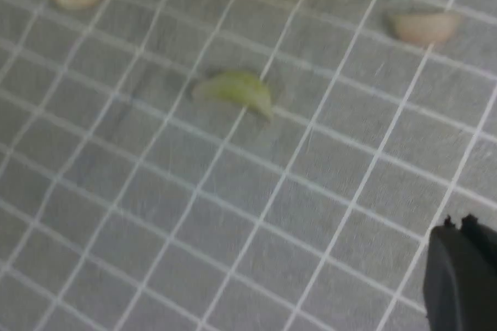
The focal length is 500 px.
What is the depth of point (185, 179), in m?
0.348
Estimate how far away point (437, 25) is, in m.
0.335
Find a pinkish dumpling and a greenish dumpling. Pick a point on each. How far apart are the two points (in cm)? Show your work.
Pinkish dumpling: pixel (423, 24), depth ≈ 33.3 cm
Greenish dumpling: pixel (235, 93), depth ≈ 33.8 cm
Offset across the image ≈ 13.3 cm
Depth offset = 33.8 - 33.3 = 0.5 cm
Straight-line distance = √(offset across the image² + depth offset²) = √(13.3² + 0.5²) = 13.3 cm
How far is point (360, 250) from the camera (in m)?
0.316
